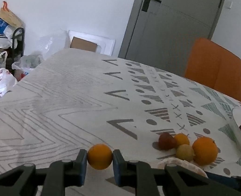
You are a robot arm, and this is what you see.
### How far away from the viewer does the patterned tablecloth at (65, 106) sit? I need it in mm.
I'd say 240 mm.

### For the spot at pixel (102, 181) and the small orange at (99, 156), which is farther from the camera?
It's the spot at pixel (102, 181).

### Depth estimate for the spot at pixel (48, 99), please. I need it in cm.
The camera is 24.1 cm from the spot at pixel (48, 99).

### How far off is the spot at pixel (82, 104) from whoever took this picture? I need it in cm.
Around 25.6 cm.

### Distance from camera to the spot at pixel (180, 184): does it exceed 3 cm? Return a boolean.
True

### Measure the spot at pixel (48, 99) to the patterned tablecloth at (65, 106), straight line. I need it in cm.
Looks like 2.9 cm.

